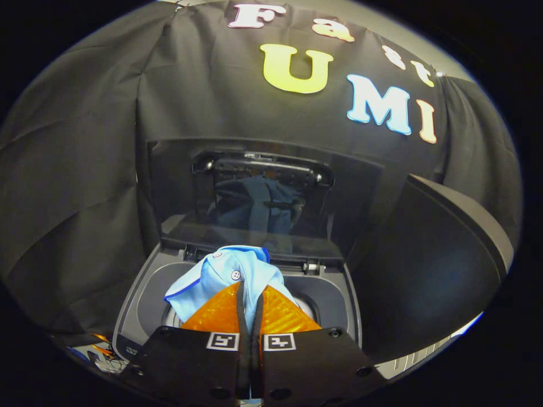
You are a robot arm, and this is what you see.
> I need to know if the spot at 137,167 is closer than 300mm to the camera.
nope
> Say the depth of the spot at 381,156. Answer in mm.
approx. 753mm
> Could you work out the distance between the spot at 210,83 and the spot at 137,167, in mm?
approx. 473mm
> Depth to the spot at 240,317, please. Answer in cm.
approx. 8.2cm
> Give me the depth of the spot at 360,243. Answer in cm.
approx. 96.9cm
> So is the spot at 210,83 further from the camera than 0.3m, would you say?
yep
